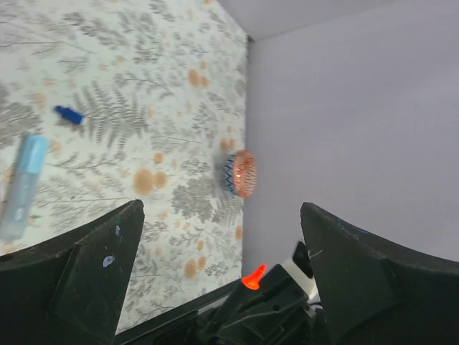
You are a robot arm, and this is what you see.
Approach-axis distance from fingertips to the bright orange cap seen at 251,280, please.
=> 0.9 in
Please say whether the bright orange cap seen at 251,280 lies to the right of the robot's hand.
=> yes
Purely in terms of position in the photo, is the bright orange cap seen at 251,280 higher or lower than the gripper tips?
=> lower
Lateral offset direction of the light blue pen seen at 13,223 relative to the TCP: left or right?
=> left
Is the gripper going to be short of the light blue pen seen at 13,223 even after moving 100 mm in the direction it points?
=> no
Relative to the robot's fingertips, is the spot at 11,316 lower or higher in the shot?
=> lower
